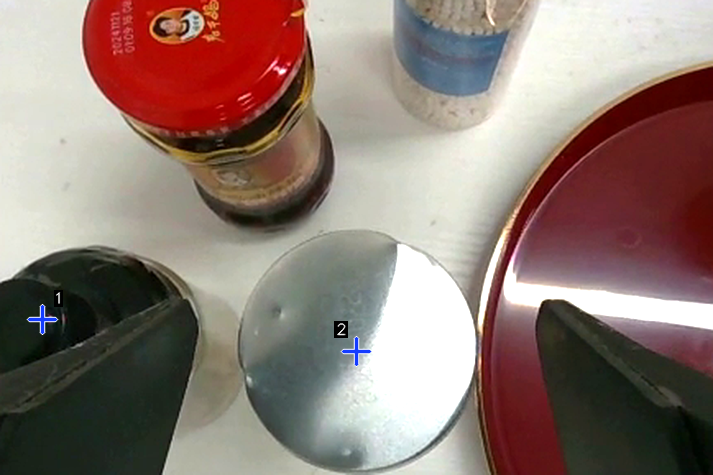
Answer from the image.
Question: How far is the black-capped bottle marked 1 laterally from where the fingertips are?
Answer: 0.083 metres to the left

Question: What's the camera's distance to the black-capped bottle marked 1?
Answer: 0.164 metres

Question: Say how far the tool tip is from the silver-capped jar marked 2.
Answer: 0.009 metres

